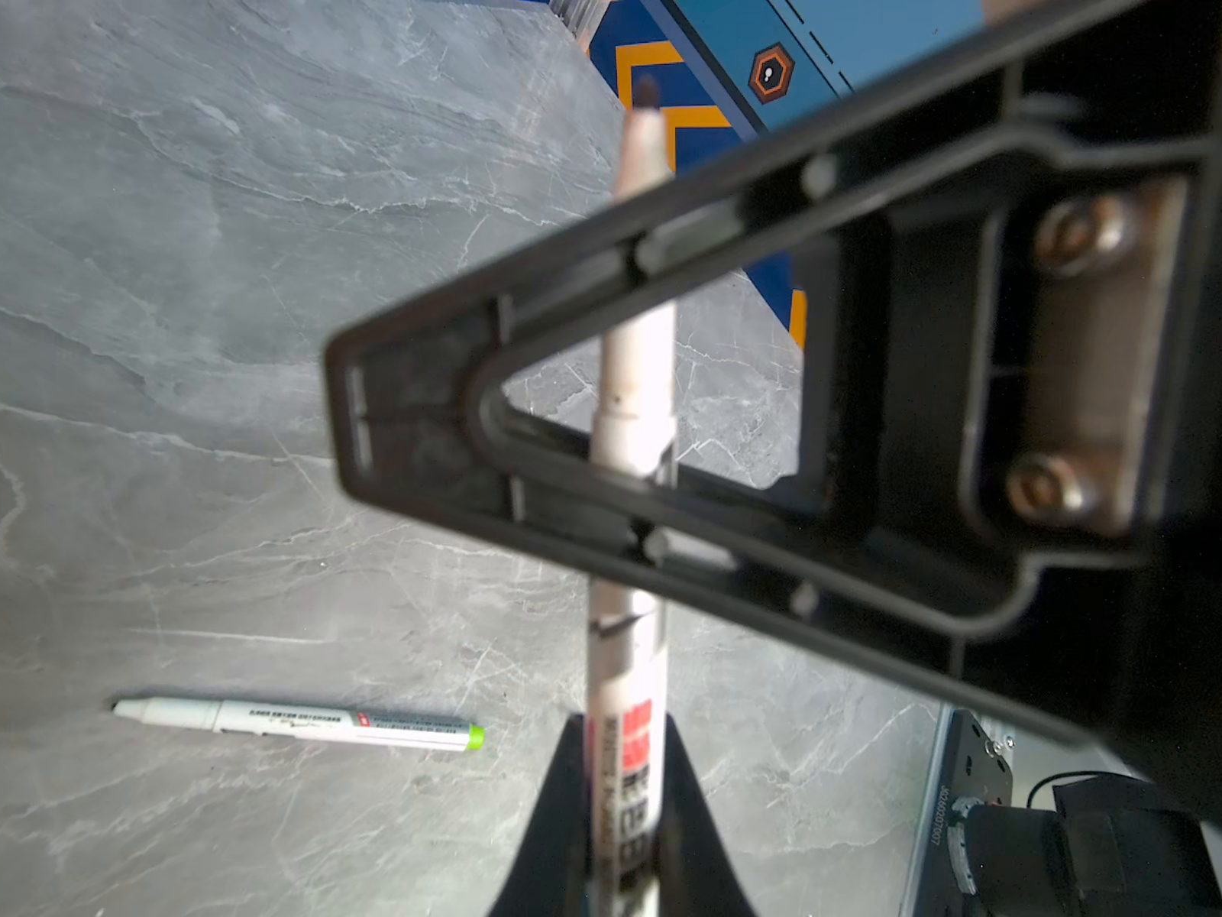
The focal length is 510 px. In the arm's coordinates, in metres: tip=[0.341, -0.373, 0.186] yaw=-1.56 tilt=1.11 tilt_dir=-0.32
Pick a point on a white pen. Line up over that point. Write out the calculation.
White pen: at (259, 717)
Spot straight below the gripper: (408, 763)
Gap right in the picture ≈ -0.058 m
Gap up in the picture ≈ 0.014 m
Picture right, in the arm's axes = (cos(yaw), sin(yaw)) = (cos(-1.56), sin(-1.56)) = (0.011, -1.000)
Picture up, in the arm's axes = (-sin(yaw), cos(yaw)) = (1.000, 0.011)
Move = gap right × picture right + gap up × picture up = -0.058 × (0.011, -1.000) + 0.014 × (1.000, 0.011) = (0.013, 0.058) m
New position = tip + move = (0.341, -0.373) + (0.013, 0.058) = (0.354, -0.315) m
Distance to move = √(0.013² + 0.058²) = 0.059 m
Lined up before moving (within 0.02 m)? 0.059 ≥ 0.02, so no
